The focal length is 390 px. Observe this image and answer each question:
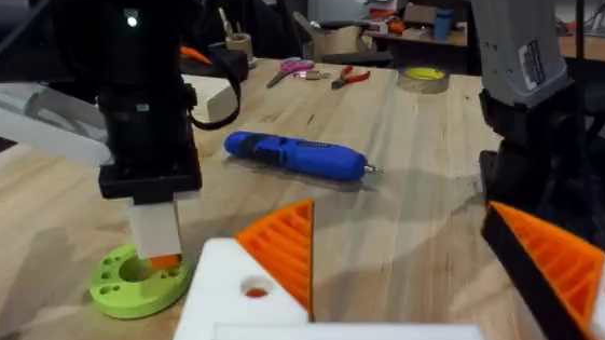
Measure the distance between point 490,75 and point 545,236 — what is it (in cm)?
28.0

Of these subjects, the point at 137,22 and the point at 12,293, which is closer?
the point at 137,22

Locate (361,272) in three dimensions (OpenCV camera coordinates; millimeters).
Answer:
(58, 101, 382)

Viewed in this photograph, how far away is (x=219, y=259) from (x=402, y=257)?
0.30 m

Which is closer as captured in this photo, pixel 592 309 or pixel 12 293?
pixel 592 309

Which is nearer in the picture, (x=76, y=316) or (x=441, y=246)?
(x=76, y=316)

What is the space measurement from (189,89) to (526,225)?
0.757 ft

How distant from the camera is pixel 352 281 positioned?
1.222ft

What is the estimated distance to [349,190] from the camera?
506mm

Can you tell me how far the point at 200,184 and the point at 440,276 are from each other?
0.807ft

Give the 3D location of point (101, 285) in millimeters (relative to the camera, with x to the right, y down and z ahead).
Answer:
(-176, 101, 342)

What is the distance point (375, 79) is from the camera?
881 mm

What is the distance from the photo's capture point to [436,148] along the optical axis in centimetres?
60.0

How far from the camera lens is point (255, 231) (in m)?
0.17

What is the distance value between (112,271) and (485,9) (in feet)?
1.35

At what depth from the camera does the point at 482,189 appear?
0.50 metres

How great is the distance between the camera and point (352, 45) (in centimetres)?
157.8

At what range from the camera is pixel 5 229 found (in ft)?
1.45

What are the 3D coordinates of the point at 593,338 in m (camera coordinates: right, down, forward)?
(0.093, 0.054, 0.124)

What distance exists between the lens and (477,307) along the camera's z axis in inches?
13.58

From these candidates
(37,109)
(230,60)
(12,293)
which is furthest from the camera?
(230,60)

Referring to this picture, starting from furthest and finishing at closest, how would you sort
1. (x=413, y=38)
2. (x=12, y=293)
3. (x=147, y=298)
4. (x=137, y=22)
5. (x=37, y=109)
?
1. (x=413, y=38)
2. (x=12, y=293)
3. (x=147, y=298)
4. (x=37, y=109)
5. (x=137, y=22)

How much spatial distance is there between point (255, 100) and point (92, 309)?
1.679ft
